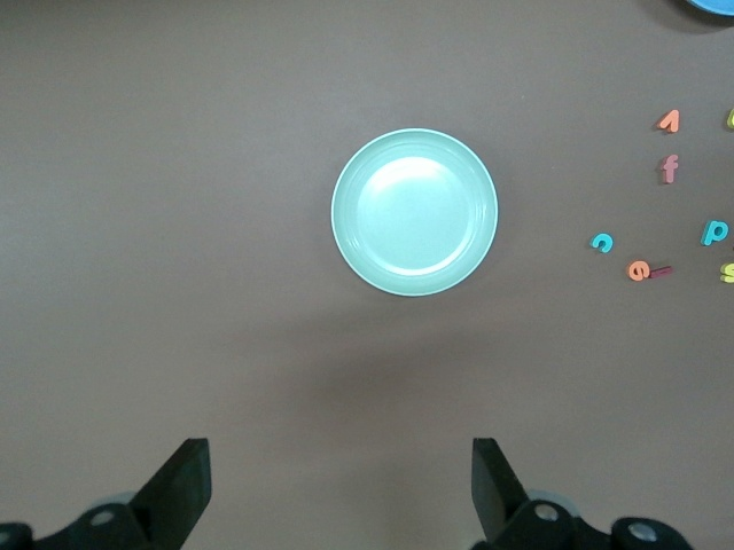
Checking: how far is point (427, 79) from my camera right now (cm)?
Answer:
52.6 cm
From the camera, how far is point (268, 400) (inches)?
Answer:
23.2 in
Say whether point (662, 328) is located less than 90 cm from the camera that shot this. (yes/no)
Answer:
Yes
